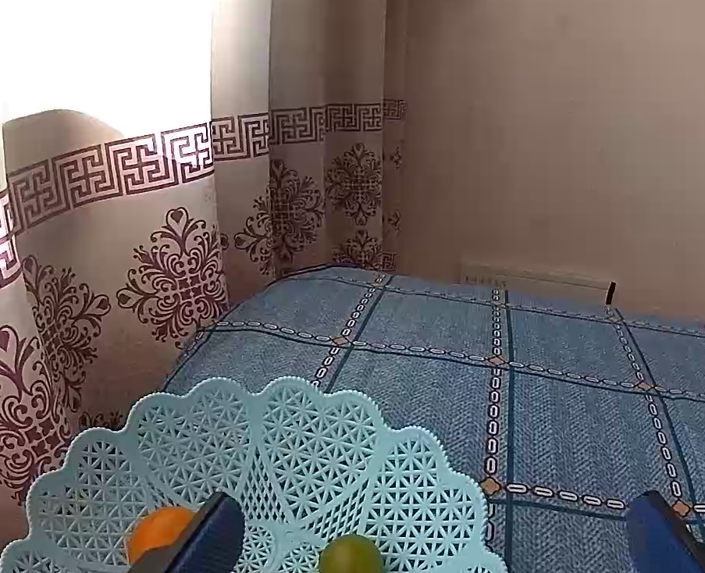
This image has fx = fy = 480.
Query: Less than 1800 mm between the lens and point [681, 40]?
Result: yes
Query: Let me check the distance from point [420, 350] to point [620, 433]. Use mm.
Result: 168
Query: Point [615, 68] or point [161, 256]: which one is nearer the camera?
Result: point [161, 256]
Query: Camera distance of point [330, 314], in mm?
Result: 439
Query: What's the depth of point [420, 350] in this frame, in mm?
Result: 378
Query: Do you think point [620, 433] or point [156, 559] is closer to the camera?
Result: point [156, 559]
